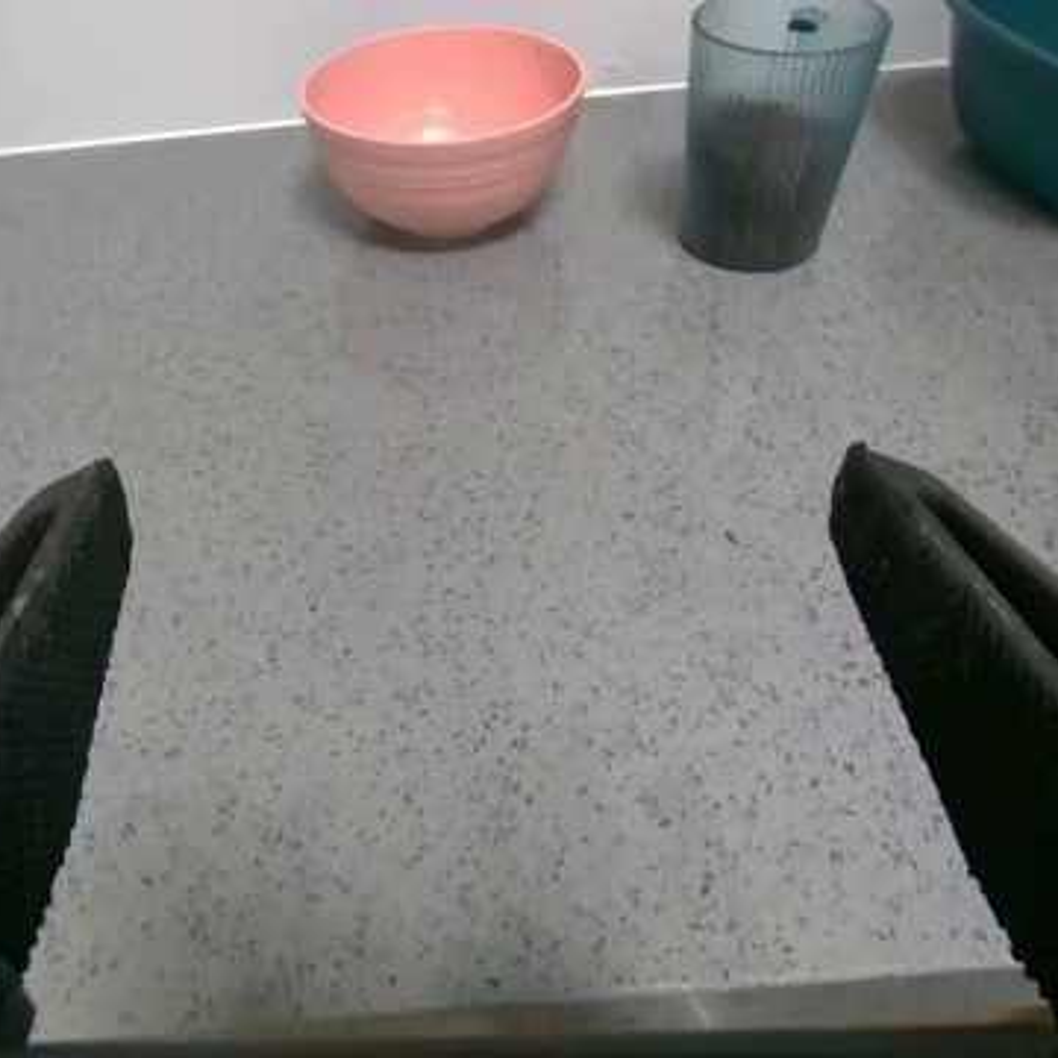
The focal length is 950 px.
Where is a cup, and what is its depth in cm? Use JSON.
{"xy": [777, 133], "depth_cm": 41.7}
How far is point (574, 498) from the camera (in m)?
0.37
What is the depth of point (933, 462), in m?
0.37
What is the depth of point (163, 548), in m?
0.37
